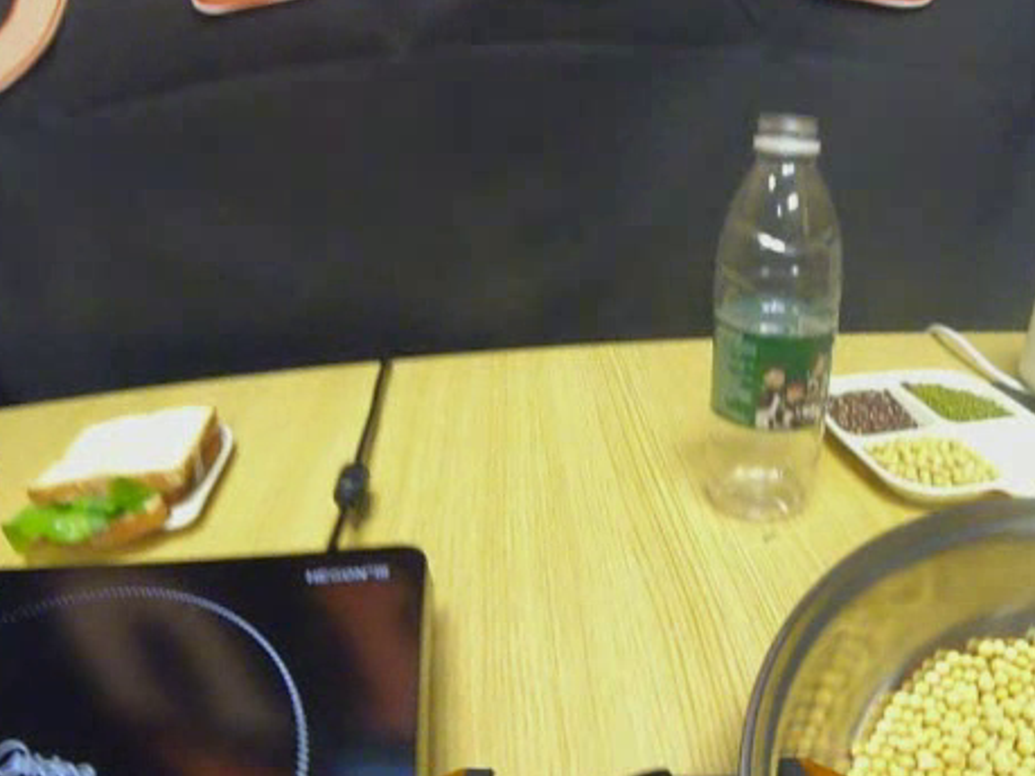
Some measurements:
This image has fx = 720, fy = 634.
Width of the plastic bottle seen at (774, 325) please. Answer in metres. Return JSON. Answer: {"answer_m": 0.061}
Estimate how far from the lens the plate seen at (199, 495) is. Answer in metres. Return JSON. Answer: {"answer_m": 0.407}
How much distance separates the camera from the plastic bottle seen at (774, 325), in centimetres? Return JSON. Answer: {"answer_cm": 32.9}
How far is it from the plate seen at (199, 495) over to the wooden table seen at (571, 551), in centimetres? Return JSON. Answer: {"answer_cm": 24.6}
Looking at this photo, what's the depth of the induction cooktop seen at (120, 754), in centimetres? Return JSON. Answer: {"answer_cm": 18.6}
